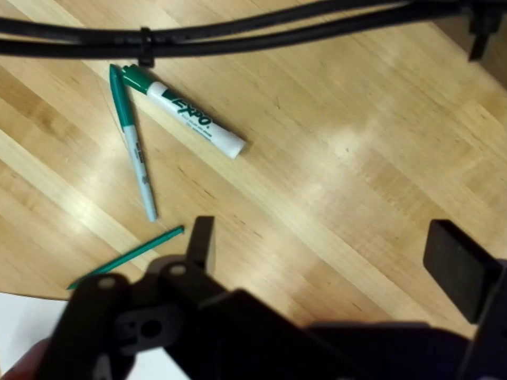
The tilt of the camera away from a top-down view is 18°.
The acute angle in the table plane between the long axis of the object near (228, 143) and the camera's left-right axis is 34°.
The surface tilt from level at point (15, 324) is 1°.
